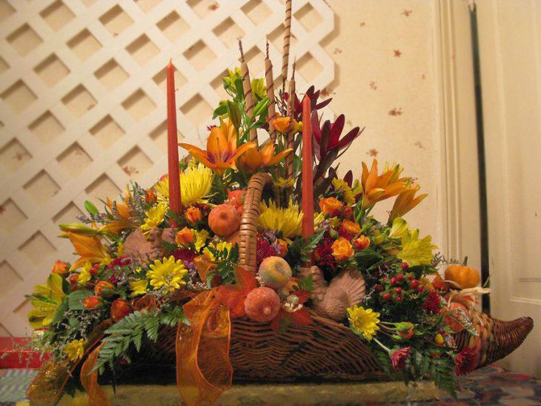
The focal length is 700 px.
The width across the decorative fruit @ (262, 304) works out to 4 cm.
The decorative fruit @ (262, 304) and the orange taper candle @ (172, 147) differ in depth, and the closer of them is the decorative fruit.
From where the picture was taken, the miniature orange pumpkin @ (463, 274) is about 122 cm away.
